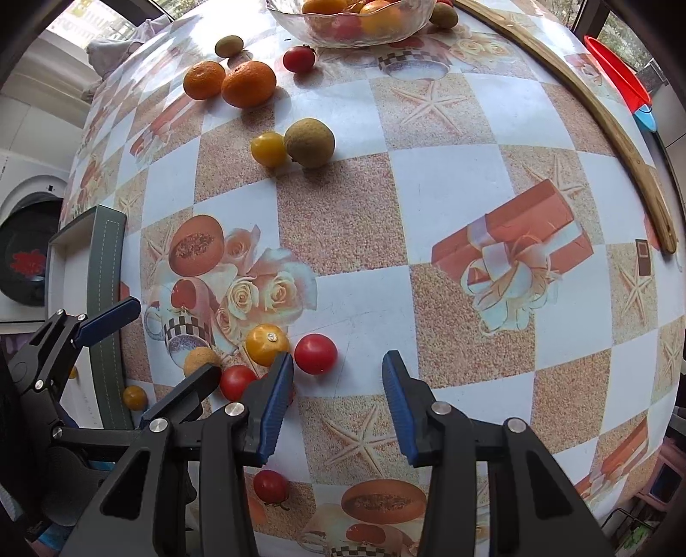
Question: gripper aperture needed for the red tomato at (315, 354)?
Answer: 2.0 centimeters

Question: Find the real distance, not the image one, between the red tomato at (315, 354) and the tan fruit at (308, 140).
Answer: 10.5 centimeters

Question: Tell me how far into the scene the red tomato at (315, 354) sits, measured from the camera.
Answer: 12.0 centimeters

